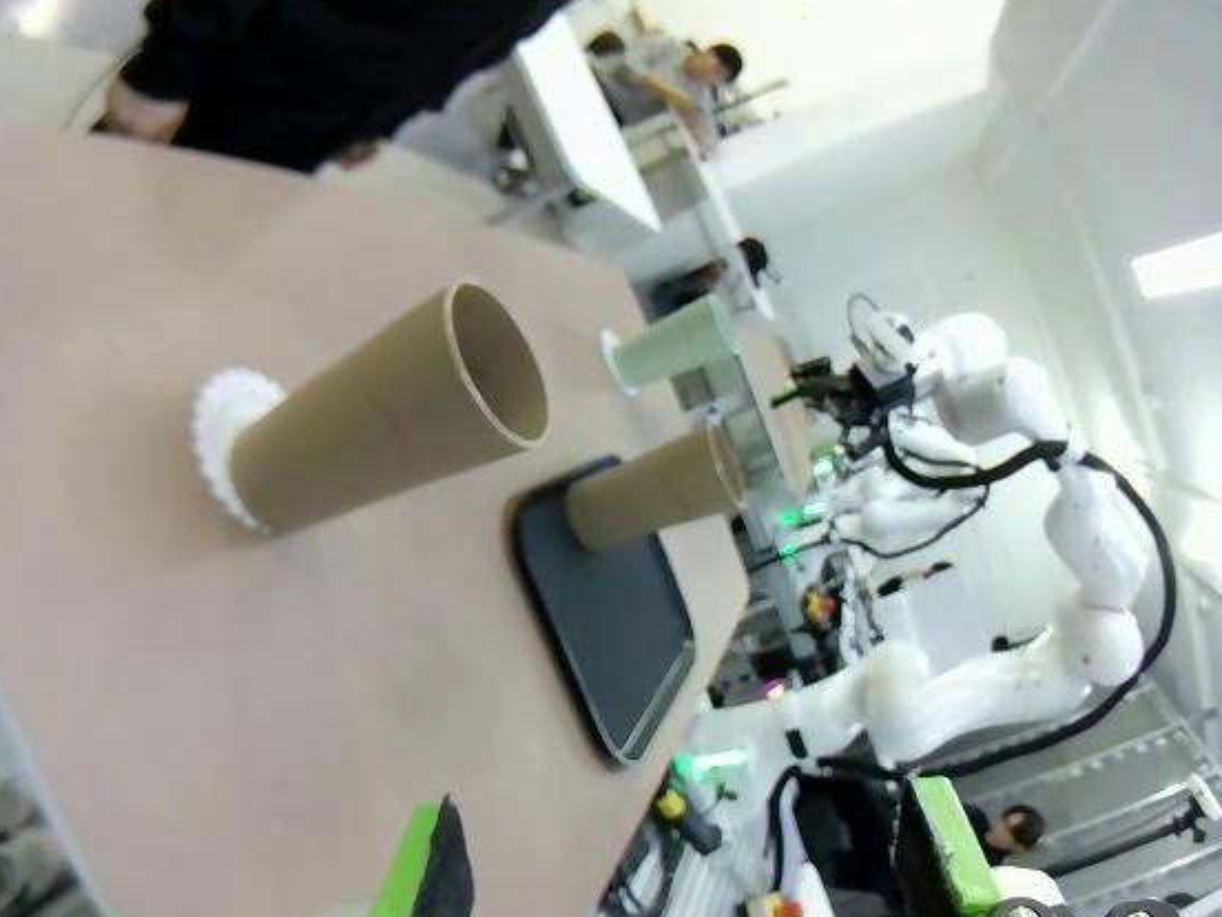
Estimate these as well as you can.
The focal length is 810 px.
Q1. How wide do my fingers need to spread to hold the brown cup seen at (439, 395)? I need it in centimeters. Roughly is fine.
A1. 7

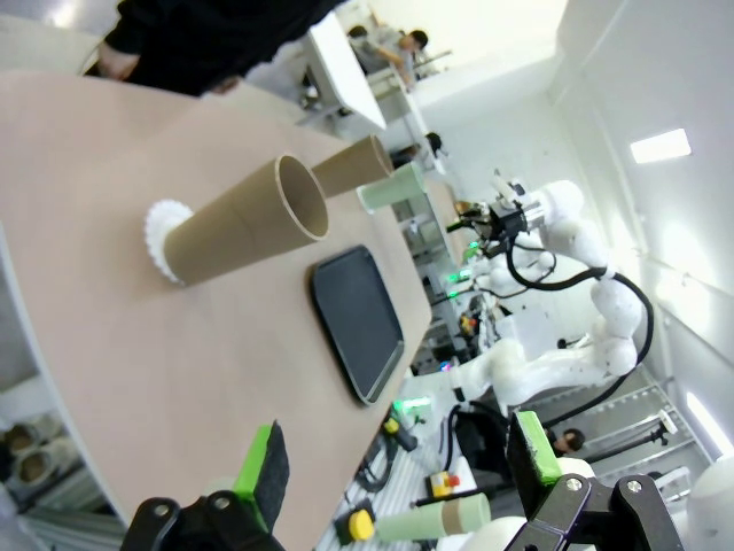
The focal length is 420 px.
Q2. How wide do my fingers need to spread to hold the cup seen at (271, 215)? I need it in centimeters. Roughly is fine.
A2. 7

